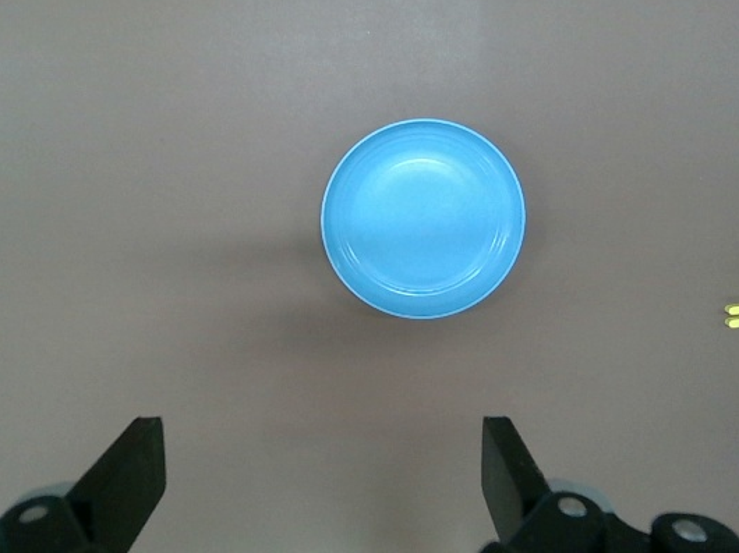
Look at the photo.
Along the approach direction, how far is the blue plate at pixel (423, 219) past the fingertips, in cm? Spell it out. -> thirty-eight centimetres
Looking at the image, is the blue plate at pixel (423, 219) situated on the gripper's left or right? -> right
